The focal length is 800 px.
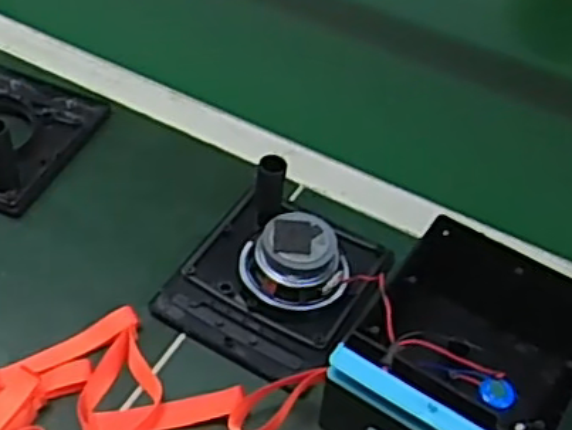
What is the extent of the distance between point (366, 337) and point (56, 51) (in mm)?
435

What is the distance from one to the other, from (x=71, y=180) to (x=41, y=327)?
135mm

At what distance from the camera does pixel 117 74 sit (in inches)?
27.92

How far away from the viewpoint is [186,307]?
0.536m

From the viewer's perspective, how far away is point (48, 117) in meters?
0.645

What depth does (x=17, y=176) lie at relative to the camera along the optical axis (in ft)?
1.967

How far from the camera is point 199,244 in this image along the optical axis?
56.7cm

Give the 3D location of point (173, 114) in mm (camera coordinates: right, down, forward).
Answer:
(-96, -85, 682)

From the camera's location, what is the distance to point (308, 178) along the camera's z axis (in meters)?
0.647

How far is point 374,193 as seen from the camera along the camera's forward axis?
636mm

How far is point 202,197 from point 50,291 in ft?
0.427

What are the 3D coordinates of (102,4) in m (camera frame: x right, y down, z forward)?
(-0.282, -0.321, 1.225)

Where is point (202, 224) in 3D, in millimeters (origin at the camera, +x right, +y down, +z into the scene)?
(-61, 7, 577)

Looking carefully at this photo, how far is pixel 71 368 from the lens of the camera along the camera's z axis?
0.491 metres

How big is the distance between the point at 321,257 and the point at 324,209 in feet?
0.291

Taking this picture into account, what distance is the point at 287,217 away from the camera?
0.543 m
